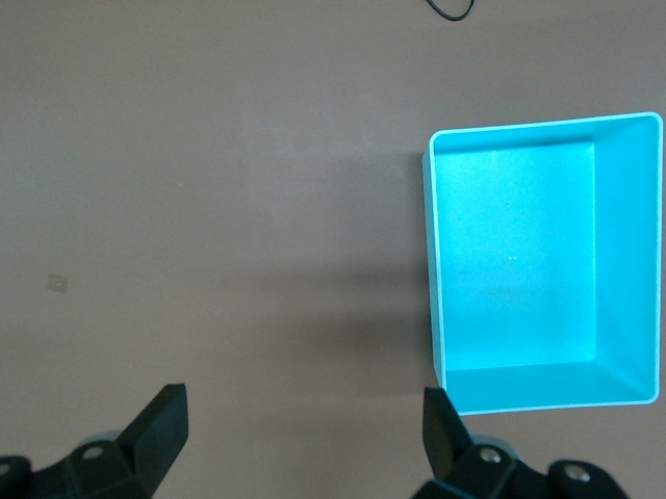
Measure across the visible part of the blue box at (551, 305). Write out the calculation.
Real span ≈ 31.8 cm
Opposite edges: (541, 122), (557, 407)
Apparent span = √((557 − 541)² + (407 − 122)²) = 285 px
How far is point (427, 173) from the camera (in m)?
0.479
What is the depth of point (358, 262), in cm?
54.5
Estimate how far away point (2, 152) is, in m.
0.548
